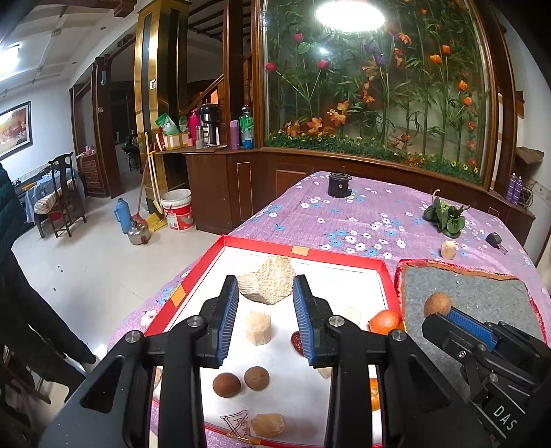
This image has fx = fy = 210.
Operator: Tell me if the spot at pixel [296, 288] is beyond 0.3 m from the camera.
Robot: No
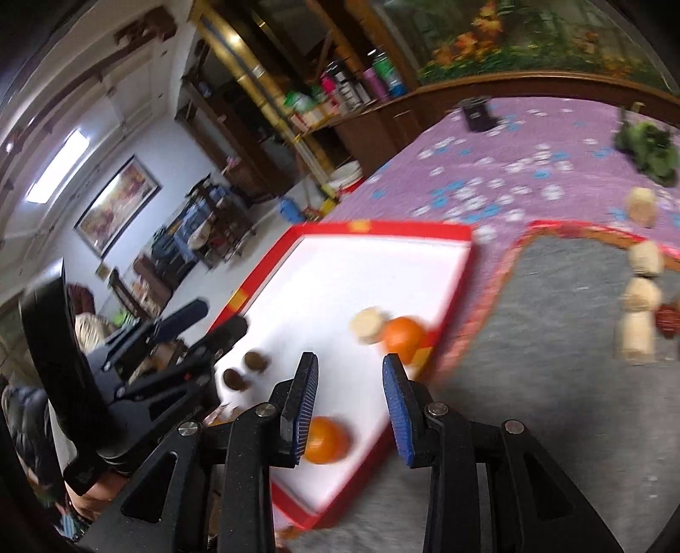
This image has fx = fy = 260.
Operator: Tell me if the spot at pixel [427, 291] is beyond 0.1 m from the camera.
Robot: Yes
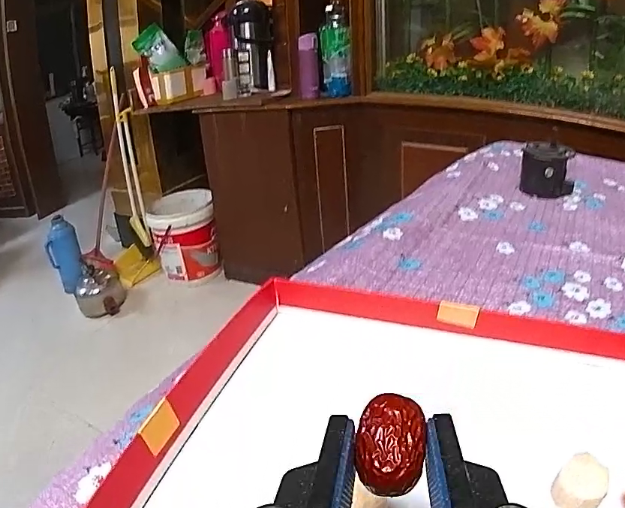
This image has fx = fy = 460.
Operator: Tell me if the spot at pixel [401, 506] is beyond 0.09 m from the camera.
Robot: Yes
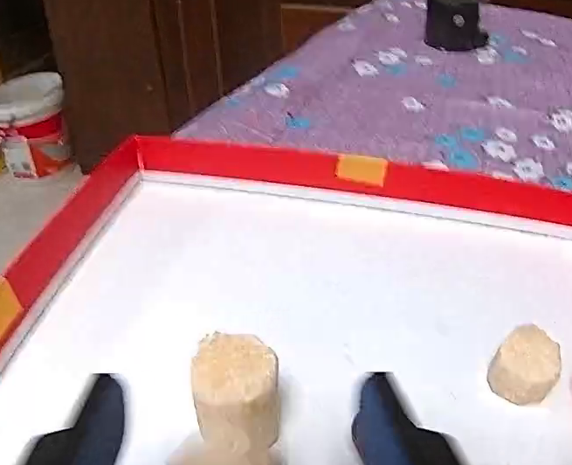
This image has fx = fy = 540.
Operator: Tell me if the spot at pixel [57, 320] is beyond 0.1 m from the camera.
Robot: Yes
